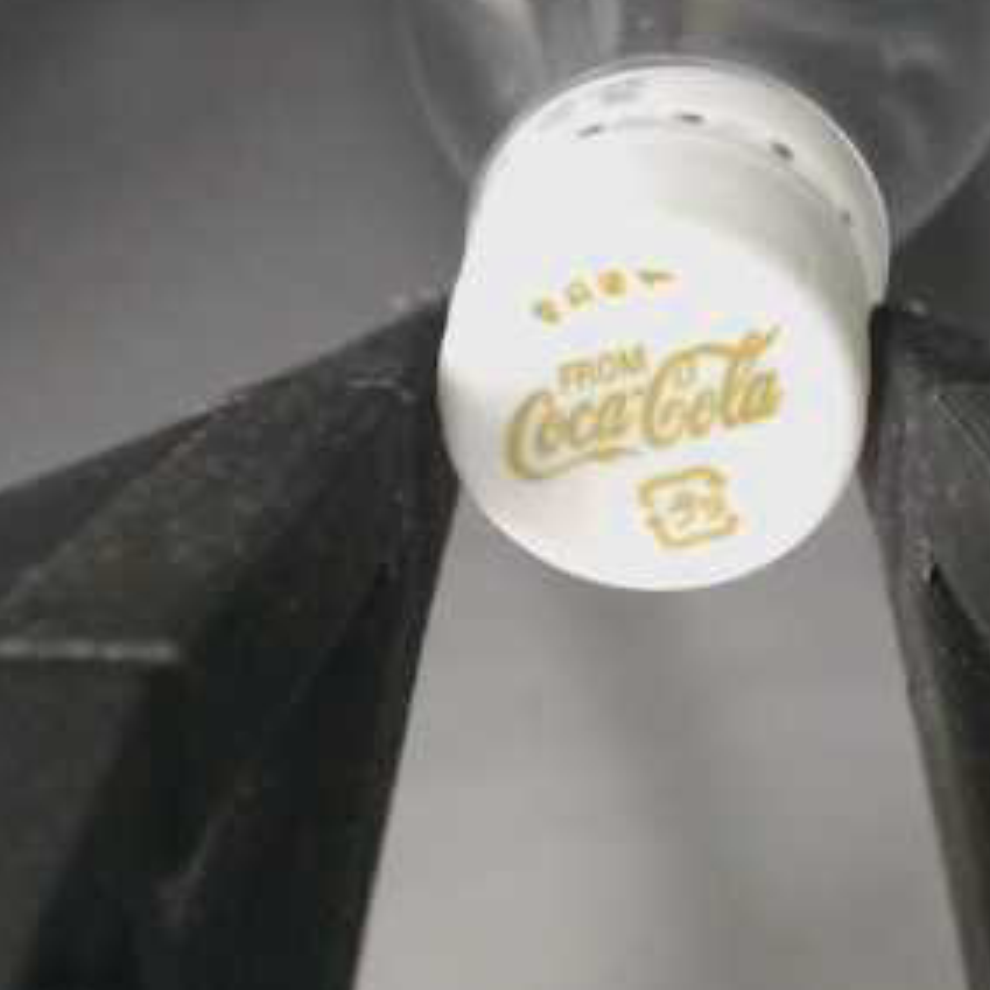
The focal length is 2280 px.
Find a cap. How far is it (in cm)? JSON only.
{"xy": [673, 271], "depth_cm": 15.6}
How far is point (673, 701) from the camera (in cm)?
41.7
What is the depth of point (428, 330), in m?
0.149
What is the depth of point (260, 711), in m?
0.112
